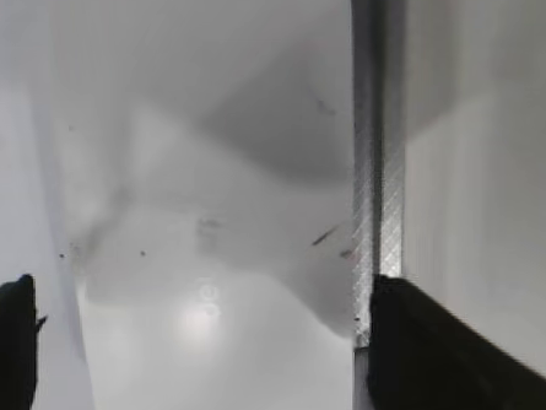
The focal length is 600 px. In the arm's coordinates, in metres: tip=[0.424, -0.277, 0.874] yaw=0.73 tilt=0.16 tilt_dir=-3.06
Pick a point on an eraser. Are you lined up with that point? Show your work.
Eraser: pixel (210, 227)
Going straight down, the gripper lands at: (208, 273)
Offset right in the image ≈ 0.001 m
Offset up in the image ≈ 0.011 m
Image right, in the arm's axes = (cos(yaw), sin(yaw)) = (cos(0.73), sin(0.73)) = (0.745, 0.667)
Image up, in the arm's axes = (-sin(yaw), cos(yaw)) = (-0.667, 0.745)
Move = offset right × image right + offset up × image up = 0.001 × (0.745, 0.667) + 0.011 × (-0.667, 0.745) = (-0.007, 0.009) m
Target = tip + move = (0.424, -0.277) + (-0.007, 0.009) = (0.417, -0.268) m
Distance to move = √((-0.007)² + 0.009²) = 0.011 m
Lined up (within 0.02 m)? 0.011 < 0.02, so yes
